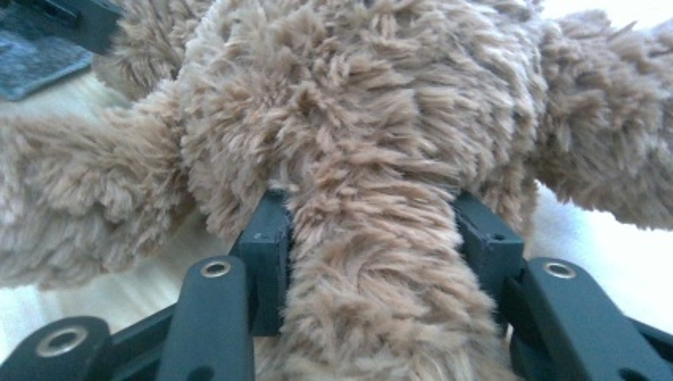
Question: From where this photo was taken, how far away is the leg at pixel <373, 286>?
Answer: 0.069 m.

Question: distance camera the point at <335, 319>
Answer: 0.067 m.

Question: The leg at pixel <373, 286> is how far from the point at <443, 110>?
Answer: 0.043 m.

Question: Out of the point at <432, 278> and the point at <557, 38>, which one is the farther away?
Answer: The point at <557, 38>.

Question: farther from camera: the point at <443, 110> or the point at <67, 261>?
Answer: The point at <67, 261>.

